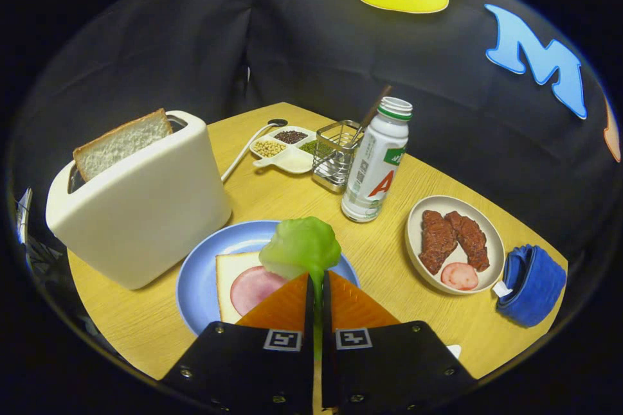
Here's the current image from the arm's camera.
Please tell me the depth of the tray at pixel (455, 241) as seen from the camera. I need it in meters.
0.255m
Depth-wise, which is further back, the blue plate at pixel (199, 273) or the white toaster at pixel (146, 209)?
the blue plate
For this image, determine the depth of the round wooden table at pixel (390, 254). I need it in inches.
10.3in
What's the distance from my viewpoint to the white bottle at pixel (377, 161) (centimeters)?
24.0cm
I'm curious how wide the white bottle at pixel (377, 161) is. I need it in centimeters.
5.9cm
